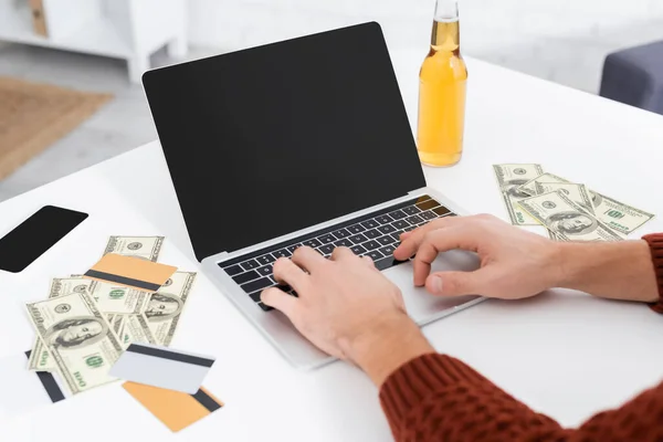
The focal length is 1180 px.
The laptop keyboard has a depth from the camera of 4 feet.
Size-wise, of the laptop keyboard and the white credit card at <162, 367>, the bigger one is the laptop keyboard.
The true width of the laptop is 1 foot.
